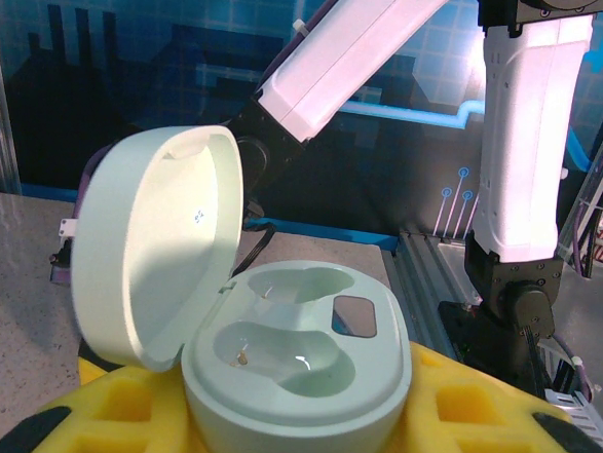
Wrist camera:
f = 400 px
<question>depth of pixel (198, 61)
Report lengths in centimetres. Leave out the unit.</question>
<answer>62.3</answer>
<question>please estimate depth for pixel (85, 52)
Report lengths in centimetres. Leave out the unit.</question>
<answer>62.5</answer>
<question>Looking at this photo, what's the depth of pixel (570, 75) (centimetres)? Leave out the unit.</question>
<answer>29.6</answer>
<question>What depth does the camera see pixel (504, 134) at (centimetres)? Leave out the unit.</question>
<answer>32.1</answer>
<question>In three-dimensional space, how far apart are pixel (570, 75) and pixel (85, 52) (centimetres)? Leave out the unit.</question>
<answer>65.9</answer>
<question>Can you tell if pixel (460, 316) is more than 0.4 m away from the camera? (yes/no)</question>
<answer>Yes</answer>
